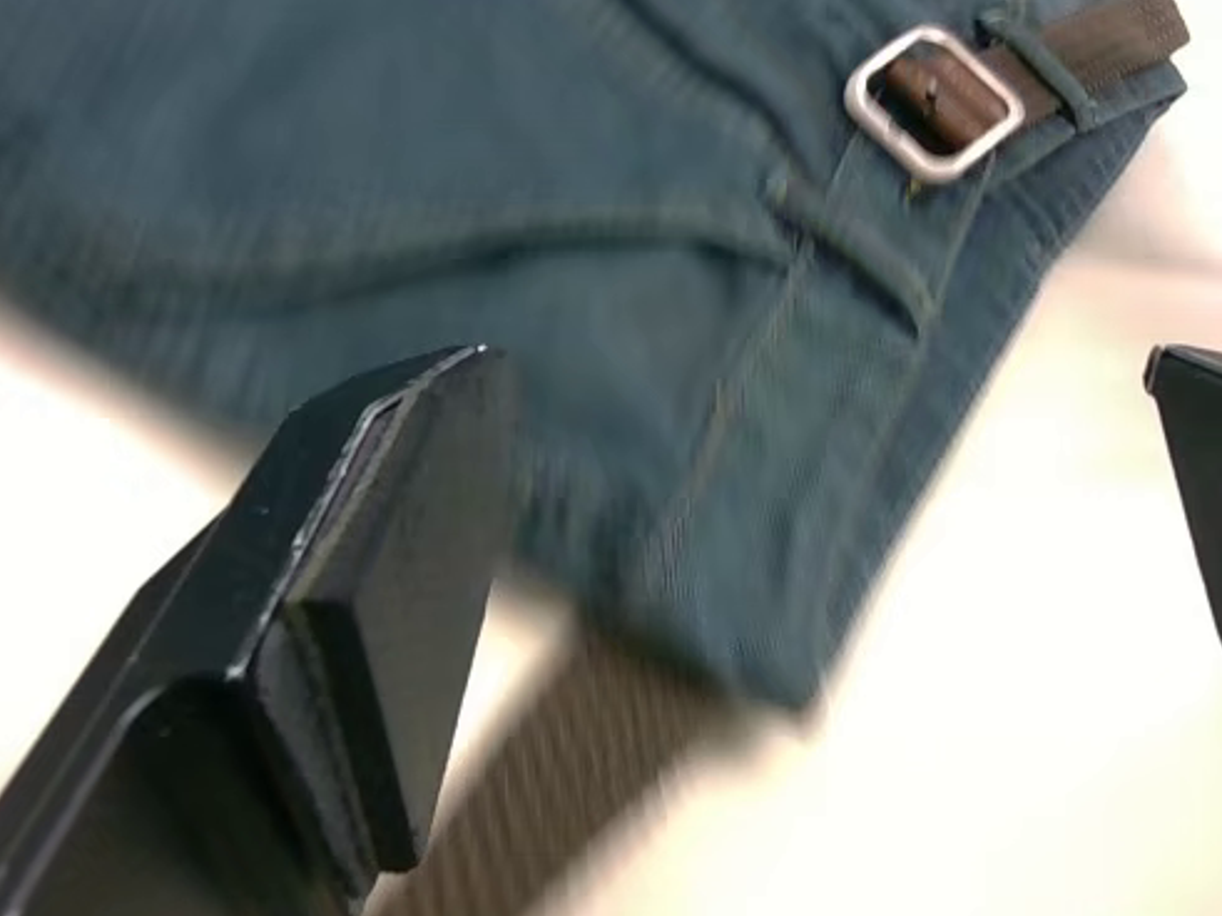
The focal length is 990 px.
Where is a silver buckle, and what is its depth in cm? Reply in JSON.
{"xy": [932, 168], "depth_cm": 26.5}
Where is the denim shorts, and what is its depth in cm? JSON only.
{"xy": [344, 78], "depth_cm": 19.2}
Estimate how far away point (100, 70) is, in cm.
16.2
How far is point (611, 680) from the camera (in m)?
0.176
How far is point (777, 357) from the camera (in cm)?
21.8
